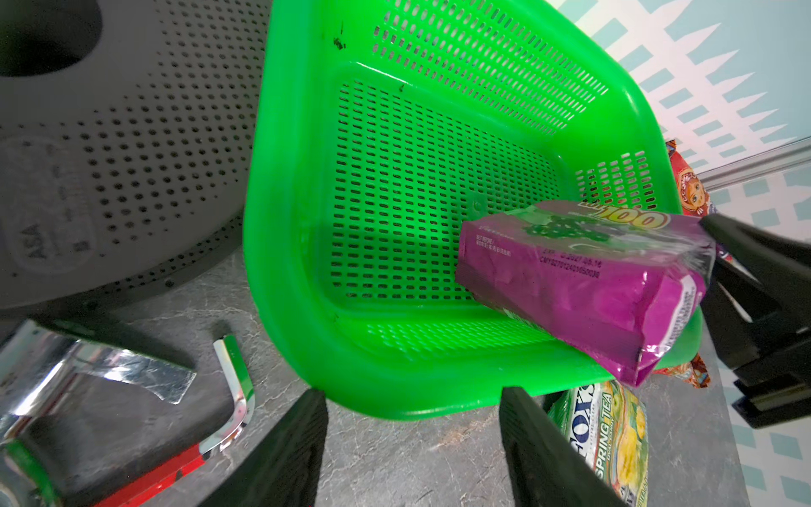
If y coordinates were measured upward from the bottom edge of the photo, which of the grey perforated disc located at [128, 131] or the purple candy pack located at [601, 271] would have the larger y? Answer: The grey perforated disc.
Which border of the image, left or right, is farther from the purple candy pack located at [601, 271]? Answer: Left.
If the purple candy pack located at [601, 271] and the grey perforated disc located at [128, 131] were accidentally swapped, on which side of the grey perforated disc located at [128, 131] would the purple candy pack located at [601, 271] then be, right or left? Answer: Left.
